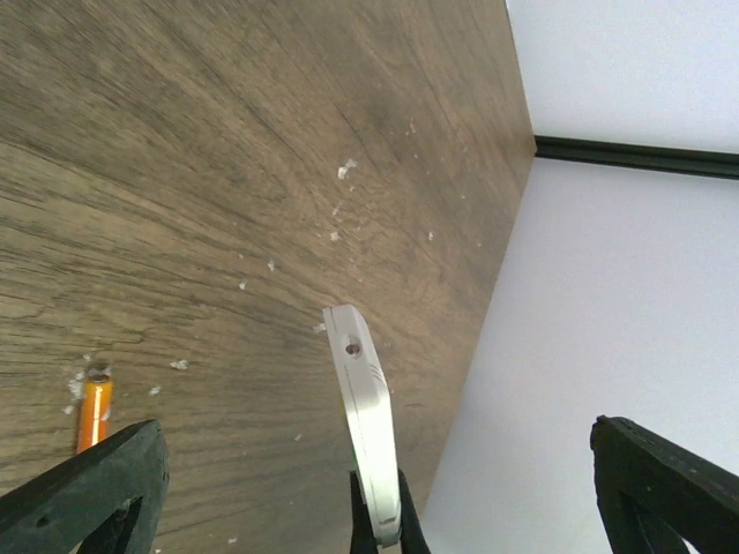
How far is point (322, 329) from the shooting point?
33.2 centimetres

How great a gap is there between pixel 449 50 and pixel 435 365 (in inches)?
14.20

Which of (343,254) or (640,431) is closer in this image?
(640,431)

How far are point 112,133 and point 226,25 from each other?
74mm

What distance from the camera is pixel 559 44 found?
1.885 ft

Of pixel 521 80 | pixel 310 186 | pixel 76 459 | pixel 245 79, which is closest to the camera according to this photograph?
pixel 76 459

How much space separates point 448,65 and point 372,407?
0.358m

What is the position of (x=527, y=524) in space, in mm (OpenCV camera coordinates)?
(232, 370, 680)

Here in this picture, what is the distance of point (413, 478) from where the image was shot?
616mm

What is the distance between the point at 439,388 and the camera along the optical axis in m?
0.618

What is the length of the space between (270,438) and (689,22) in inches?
23.31

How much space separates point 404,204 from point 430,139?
0.068 metres

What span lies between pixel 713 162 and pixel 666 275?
0.624 feet

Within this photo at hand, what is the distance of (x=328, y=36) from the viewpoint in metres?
0.261

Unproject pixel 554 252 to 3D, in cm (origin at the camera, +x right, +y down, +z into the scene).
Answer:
(30.5, -4.9, 76.1)

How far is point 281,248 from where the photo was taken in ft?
0.889

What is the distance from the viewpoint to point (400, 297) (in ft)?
1.430

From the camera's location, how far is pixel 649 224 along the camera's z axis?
718 mm

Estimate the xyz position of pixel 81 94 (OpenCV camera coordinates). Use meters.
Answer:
(-0.104, -0.066, 0.158)

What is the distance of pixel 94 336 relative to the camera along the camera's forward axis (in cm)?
18.3

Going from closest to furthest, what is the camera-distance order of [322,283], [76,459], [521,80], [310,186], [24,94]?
1. [76,459]
2. [24,94]
3. [310,186]
4. [322,283]
5. [521,80]

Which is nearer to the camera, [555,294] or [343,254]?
[343,254]
